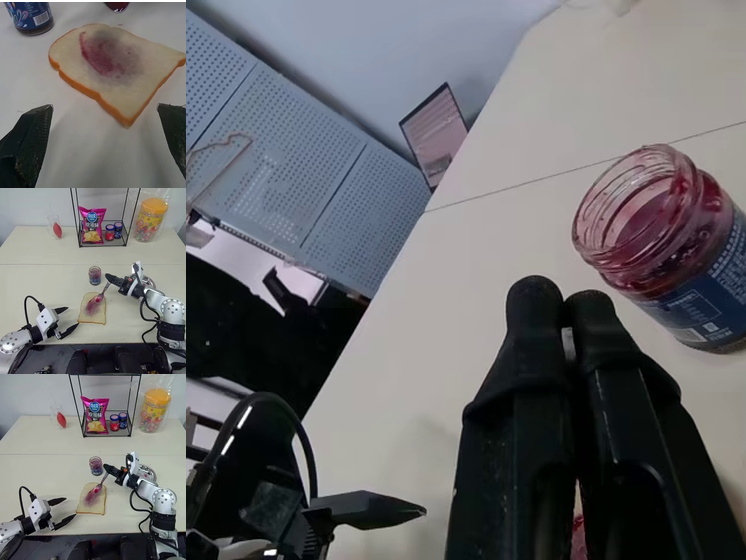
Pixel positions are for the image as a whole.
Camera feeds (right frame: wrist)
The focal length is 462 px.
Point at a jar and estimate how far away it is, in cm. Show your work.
Location: (677, 244)
Endpoints: (632, 302), (733, 201)
Apparent size = √((733 - 632)² + (302 - 201)²) = 143 px
Real size ≈ 5.2 cm
Depth = focal length · real size / apparent size = 462 · 5.2 / 143 = 16.8 cm
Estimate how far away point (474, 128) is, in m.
0.73
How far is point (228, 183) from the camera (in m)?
1.30
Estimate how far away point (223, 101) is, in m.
1.27
